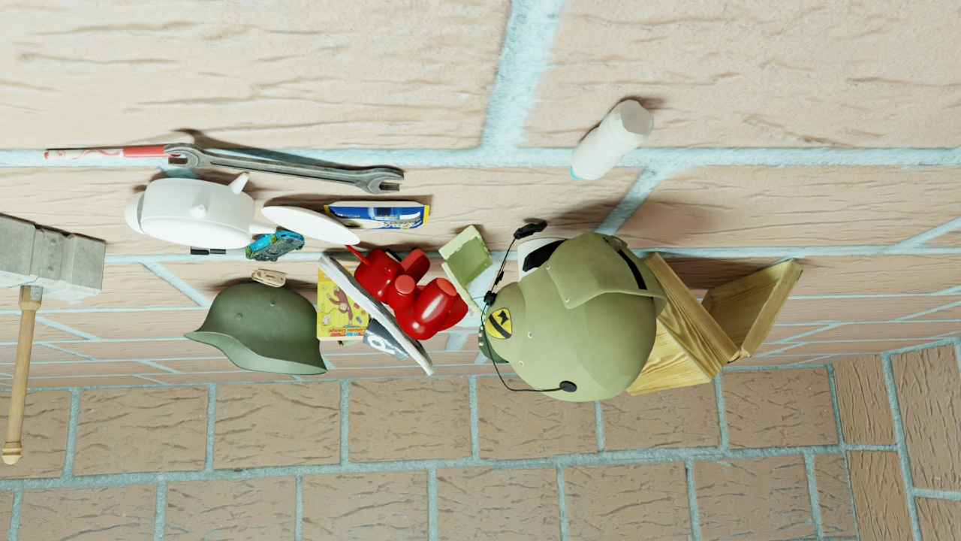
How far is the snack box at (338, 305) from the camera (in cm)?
122.5
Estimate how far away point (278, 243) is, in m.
1.008
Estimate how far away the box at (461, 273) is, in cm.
109.8
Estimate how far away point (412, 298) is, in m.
1.059
